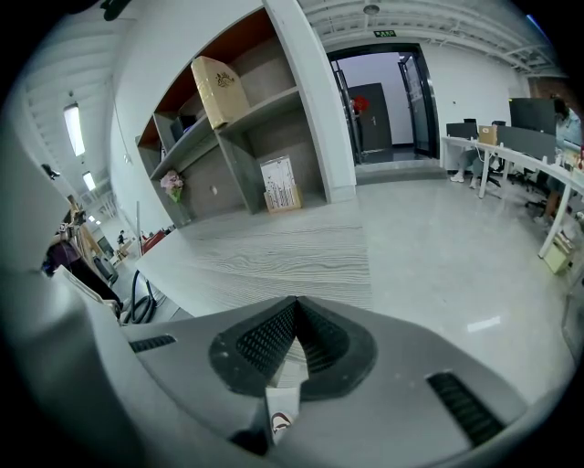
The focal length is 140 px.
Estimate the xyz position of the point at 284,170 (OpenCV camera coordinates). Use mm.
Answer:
(-33, -159, 352)

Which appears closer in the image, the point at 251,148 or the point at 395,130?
the point at 251,148

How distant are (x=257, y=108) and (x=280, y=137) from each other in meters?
0.152

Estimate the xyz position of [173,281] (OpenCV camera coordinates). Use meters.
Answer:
(-0.277, 0.116, 0.240)

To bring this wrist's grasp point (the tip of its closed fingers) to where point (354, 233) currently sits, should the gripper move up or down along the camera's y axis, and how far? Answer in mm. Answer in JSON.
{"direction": "up", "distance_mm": 47}

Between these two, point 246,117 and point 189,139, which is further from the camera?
point 189,139

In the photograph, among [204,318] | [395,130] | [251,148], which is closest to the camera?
[204,318]

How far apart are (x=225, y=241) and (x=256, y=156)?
1.052 ft

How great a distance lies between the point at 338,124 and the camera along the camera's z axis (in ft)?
1.081

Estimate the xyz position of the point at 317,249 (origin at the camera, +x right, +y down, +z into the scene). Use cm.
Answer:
(3.2, 3.1, 20.9)

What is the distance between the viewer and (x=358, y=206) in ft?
0.943

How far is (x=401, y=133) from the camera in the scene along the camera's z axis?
113.76 inches

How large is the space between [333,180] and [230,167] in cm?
32.3

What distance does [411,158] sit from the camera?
7.206ft

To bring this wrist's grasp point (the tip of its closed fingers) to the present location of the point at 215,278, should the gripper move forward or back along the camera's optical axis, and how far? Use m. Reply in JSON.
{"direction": "forward", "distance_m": 0.108}

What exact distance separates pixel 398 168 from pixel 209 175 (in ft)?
9.639

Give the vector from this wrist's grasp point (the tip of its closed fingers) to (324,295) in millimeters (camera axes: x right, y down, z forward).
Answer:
(38, 19, 34)

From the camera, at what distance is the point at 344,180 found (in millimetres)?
419

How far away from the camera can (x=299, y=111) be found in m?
0.333

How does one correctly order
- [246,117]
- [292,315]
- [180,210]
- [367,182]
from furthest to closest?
1. [367,182]
2. [180,210]
3. [246,117]
4. [292,315]

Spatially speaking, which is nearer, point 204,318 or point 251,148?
point 204,318

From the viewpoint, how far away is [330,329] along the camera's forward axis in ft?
0.224

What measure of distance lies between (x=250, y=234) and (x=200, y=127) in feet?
1.275

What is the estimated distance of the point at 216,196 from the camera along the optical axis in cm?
62.0

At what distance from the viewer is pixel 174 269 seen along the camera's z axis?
0.930 ft

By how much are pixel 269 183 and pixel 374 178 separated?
2.680m

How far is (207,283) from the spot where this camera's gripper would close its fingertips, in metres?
0.185
